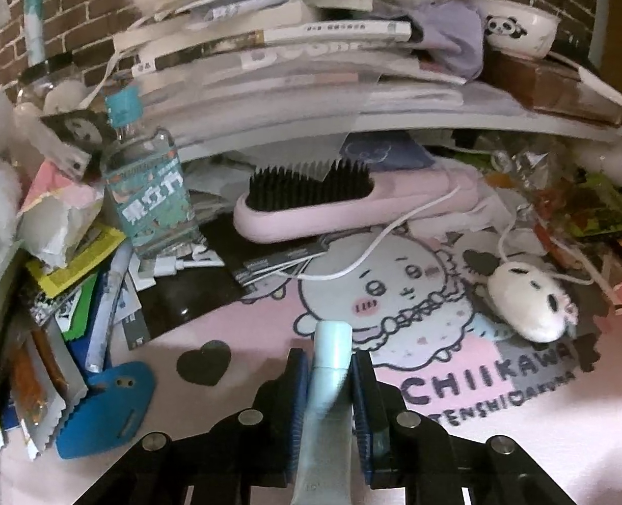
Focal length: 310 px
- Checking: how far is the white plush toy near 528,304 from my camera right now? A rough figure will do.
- About 5 inches.
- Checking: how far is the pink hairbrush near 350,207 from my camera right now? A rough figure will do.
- About 8 inches.
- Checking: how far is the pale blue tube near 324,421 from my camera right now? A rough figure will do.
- About 4 inches.
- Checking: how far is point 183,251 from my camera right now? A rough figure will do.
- About 8 inches.
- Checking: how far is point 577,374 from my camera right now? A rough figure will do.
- About 5 inches.
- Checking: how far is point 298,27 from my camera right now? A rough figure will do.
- About 8 inches.
